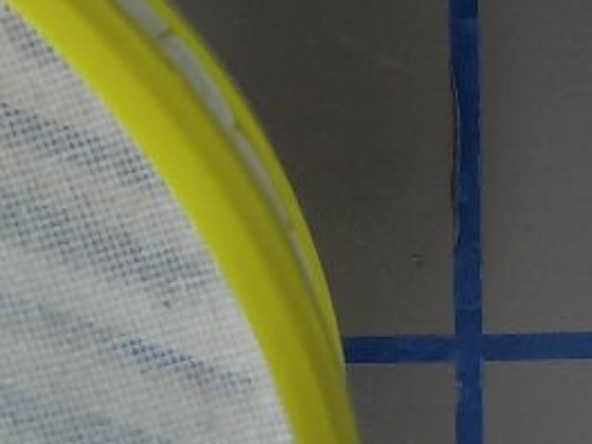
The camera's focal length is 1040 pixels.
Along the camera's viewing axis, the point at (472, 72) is 36.7 centimetres out.
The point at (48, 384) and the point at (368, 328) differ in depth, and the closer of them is the point at (48, 384).
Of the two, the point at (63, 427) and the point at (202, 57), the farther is the point at (63, 427).
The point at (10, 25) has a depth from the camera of 15.1 centimetres.
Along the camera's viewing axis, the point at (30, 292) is 16.4 centimetres out.
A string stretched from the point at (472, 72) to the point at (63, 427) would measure 23.7 centimetres.
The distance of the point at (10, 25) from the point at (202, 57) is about 3.4 centimetres.
